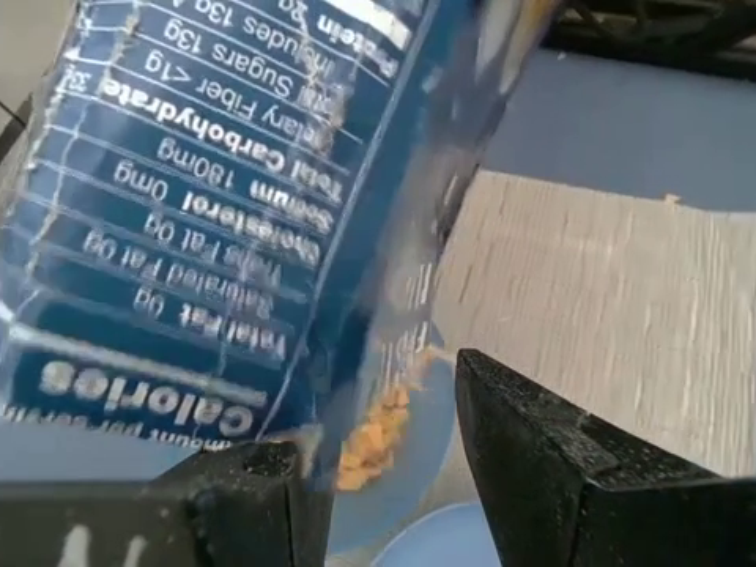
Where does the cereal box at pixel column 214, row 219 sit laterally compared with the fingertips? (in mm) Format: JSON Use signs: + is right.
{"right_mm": -31}
